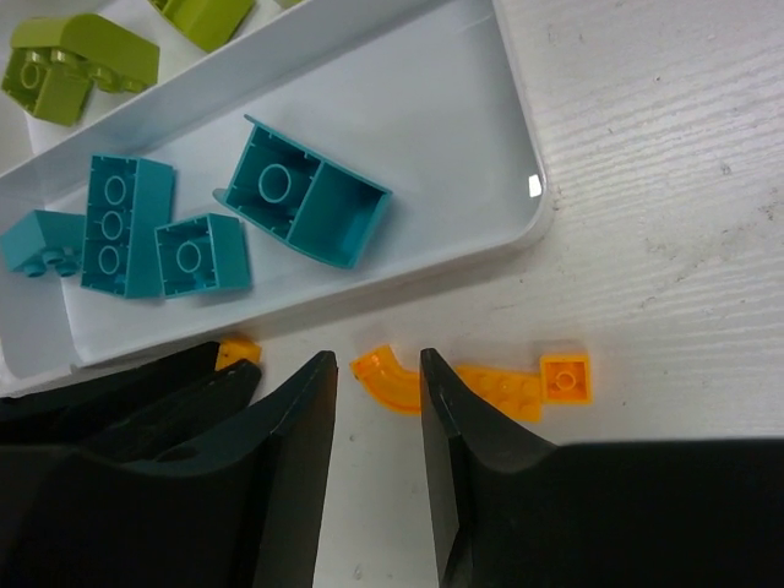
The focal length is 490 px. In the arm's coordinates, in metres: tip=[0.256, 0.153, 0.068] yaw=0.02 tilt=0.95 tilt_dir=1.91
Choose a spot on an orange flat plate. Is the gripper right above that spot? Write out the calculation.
Orange flat plate: pixel (504, 386)
Going straight down, the gripper lands at: (429, 346)
Error right in the picture ~ 0.032 m
Error up in the picture ~ -0.013 m
Picture right, in the arm's axes = (cos(yaw), sin(yaw)) = (cos(0.02), sin(0.02)) = (1.000, 0.020)
Picture up, in the arm's axes = (-sin(yaw), cos(yaw)) = (-0.020, 1.000)
Move = error right * picture right + error up * picture up = 0.032 * (1.000, 0.020) + (-0.013) * (-0.020, 1.000) = (0.032, -0.012) m
Goal = tip + move = (0.256, 0.153) + (0.032, -0.012) = (0.288, 0.141) m
Distance to move = sqrt(0.032**2 + (-0.012)**2) = 0.034 m
Lined up (within 0.02 m)? 0.034 >= 0.02, so no
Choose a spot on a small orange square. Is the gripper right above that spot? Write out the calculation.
Small orange square: pixel (564, 376)
Going straight down, the gripper lands at: (429, 346)
Error right in the picture ~ 0.052 m
Error up in the picture ~ -0.008 m
Picture right, in the arm's axes = (cos(yaw), sin(yaw)) = (cos(0.02), sin(0.02)) = (1.000, 0.020)
Picture up, in the arm's axes = (-sin(yaw), cos(yaw)) = (-0.020, 1.000)
Move = error right * picture right + error up * picture up = 0.052 * (1.000, 0.020) + (-0.008) * (-0.020, 1.000) = (0.052, -0.007) m
Goal = tip + move = (0.256, 0.153) + (0.052, -0.007) = (0.308, 0.146) m
Distance to move = sqrt(0.052**2 + (-0.007)**2) = 0.052 m
Lined up (within 0.02 m)? 0.052 >= 0.02, so no
